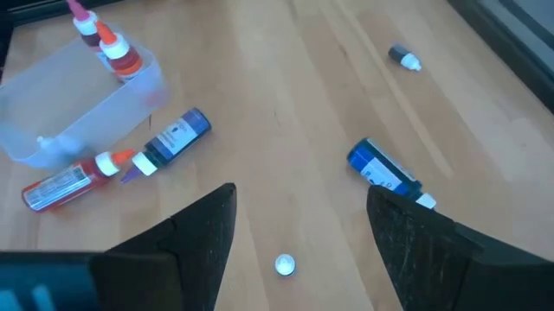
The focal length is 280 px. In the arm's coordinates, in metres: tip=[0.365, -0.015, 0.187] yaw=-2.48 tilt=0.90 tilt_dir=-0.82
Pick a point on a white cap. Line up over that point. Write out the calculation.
White cap: pixel (284, 264)
Spot straight below the gripper: (307, 274)
Offset right in the image ~ -0.020 m
Offset up in the image ~ 0.004 m
Image right, in the arm's axes = (cos(yaw), sin(yaw)) = (cos(-2.48), sin(-2.48)) = (-0.789, -0.614)
Image up, in the arm's axes = (-sin(yaw), cos(yaw)) = (0.614, -0.789)
Move = offset right * image right + offset up * image up = -0.020 * (-0.789, -0.614) + 0.004 * (0.614, -0.789) = (0.018, 0.009) m
Goal = tip + move = (0.365, -0.015) + (0.018, 0.009) = (0.383, -0.006) m
Distance to move = sqrt(0.018**2 + 0.009**2) = 0.02012 m
Lined up already (within 0.02 m)? 0.02012 >= 0.02, so no
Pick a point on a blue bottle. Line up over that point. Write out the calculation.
Blue bottle: pixel (386, 176)
Spot straight below the gripper: (307, 274)
Offset right in the image ~ 0.084 m
Offset up in the image ~ 0.088 m
Image right, in the arm's axes = (cos(yaw), sin(yaw)) = (cos(-2.48), sin(-2.48)) = (-0.789, -0.614)
Image up, in the arm's axes = (-sin(yaw), cos(yaw)) = (0.614, -0.789)
Move = offset right * image right + offset up * image up = 0.084 * (-0.789, -0.614) + 0.088 * (0.614, -0.789) = (-0.012, -0.121) m
Goal = tip + move = (0.365, -0.015) + (-0.012, -0.121) = (0.353, -0.136) m
Distance to move = sqrt((-0.012)**2 + (-0.121)**2) = 0.122 m
Lined up already (within 0.02 m)? 0.122 >= 0.02, so no
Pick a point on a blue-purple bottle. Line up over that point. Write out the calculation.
Blue-purple bottle: pixel (173, 137)
Spot straight below the gripper: (307, 274)
Offset right in the image ~ -0.147 m
Offset up in the image ~ 0.143 m
Image right, in the arm's axes = (cos(yaw), sin(yaw)) = (cos(-2.48), sin(-2.48)) = (-0.789, -0.614)
Image up, in the arm's axes = (-sin(yaw), cos(yaw)) = (0.614, -0.789)
Move = offset right * image right + offset up * image up = -0.147 * (-0.789, -0.614) + 0.143 * (0.614, -0.789) = (0.204, -0.023) m
Goal = tip + move = (0.365, -0.015) + (0.204, -0.023) = (0.569, -0.038) m
Distance to move = sqrt(0.204**2 + (-0.023)**2) = 0.205 m
Lined up already (within 0.02 m)? 0.205 >= 0.02, so no
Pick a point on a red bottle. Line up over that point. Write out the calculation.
Red bottle: pixel (66, 187)
Spot straight below the gripper: (307, 274)
Offset right in the image ~ -0.264 m
Offset up in the image ~ 0.088 m
Image right, in the arm's axes = (cos(yaw), sin(yaw)) = (cos(-2.48), sin(-2.48)) = (-0.789, -0.614)
Image up, in the arm's axes = (-sin(yaw), cos(yaw)) = (0.614, -0.789)
Move = offset right * image right + offset up * image up = -0.264 * (-0.789, -0.614) + 0.088 * (0.614, -0.789) = (0.262, 0.093) m
Goal = tip + move = (0.365, -0.015) + (0.262, 0.093) = (0.627, 0.078) m
Distance to move = sqrt(0.262**2 + 0.093**2) = 0.278 m
Lined up already (within 0.02 m)? 0.278 >= 0.02, so no
